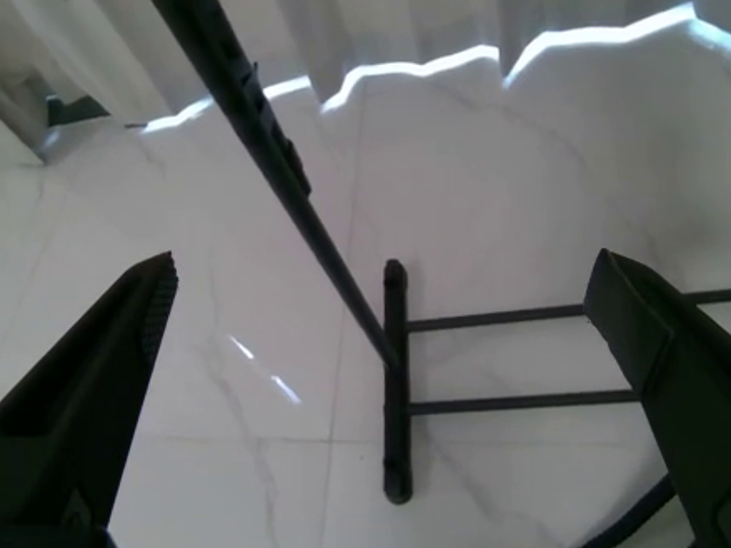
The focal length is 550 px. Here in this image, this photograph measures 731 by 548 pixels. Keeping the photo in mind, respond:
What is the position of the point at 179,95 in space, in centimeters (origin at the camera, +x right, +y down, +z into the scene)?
(-48.7, -46.2, 139.0)

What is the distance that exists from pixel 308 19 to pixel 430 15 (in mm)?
271

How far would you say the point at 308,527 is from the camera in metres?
0.809

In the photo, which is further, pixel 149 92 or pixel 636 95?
pixel 149 92

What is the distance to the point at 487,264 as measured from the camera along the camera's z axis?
969 mm

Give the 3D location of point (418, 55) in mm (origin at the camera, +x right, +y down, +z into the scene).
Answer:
(122, -506, 1274)

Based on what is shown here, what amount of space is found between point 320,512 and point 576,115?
2.864 ft

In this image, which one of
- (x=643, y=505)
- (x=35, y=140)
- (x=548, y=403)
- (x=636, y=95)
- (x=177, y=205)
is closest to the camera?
(x=643, y=505)

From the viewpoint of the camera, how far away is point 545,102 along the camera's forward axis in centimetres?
112.2

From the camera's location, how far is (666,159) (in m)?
0.984

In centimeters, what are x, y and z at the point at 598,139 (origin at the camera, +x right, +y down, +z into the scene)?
(43.7, -25.3, 104.4)

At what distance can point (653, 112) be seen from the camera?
1.043m

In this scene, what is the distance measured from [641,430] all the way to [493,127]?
64.1cm

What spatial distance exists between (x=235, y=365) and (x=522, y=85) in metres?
0.820

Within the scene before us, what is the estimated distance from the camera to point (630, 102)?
106.9 cm

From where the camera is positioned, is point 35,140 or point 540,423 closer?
point 540,423

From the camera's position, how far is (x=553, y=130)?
1.082 metres

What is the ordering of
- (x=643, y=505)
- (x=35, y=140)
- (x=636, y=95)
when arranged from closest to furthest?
(x=643, y=505)
(x=636, y=95)
(x=35, y=140)

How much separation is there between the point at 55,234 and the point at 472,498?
1.140 metres

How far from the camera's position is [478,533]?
0.751 meters

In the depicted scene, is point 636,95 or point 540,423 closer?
point 540,423

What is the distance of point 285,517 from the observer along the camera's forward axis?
824mm

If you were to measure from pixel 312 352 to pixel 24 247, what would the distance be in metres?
0.857
